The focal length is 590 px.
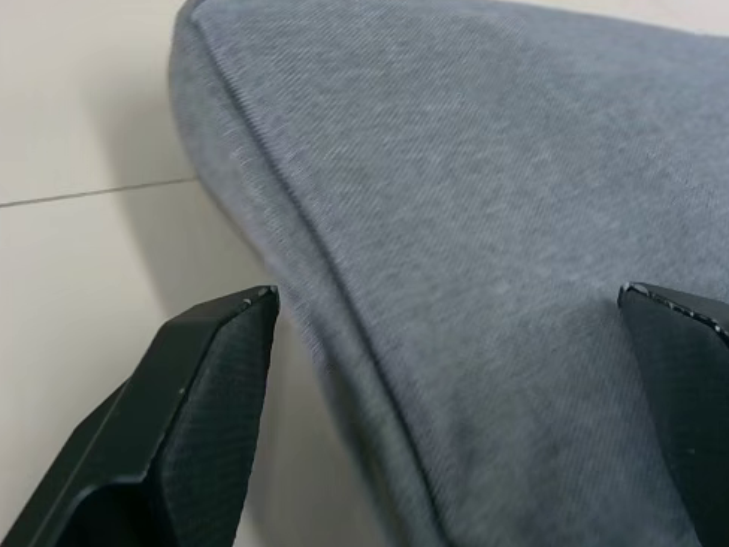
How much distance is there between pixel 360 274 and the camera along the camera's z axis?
0.296 ft

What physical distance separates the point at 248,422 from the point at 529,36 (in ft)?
0.363

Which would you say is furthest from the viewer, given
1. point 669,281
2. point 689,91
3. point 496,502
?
point 689,91

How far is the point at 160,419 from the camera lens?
2.52 inches

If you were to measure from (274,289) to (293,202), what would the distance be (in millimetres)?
18

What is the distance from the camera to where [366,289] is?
3.52 inches

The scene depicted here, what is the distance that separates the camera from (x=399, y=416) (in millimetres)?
82

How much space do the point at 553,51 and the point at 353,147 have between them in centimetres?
6.8

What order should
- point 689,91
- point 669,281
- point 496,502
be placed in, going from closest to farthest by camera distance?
point 496,502
point 669,281
point 689,91

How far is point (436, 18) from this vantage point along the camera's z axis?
0.428 feet

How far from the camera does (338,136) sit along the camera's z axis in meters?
0.104

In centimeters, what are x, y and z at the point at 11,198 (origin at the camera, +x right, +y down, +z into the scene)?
(-7.9, -1.7, 13.6)

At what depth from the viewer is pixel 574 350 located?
9.4 centimetres

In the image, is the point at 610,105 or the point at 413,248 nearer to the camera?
the point at 413,248

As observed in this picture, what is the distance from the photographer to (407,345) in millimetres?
86

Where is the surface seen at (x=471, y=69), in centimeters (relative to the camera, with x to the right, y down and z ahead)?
(2.3, -4.4, 12.5)

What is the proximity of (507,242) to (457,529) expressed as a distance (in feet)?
0.156

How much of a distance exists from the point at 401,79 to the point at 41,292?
8.5 centimetres

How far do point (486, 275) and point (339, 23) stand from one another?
0.062 metres

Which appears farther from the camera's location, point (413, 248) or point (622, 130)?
point (622, 130)

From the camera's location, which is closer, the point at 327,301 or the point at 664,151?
the point at 327,301

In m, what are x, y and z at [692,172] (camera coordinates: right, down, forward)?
(0.074, -0.023, 0.126)

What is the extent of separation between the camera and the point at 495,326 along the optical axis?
0.092 meters
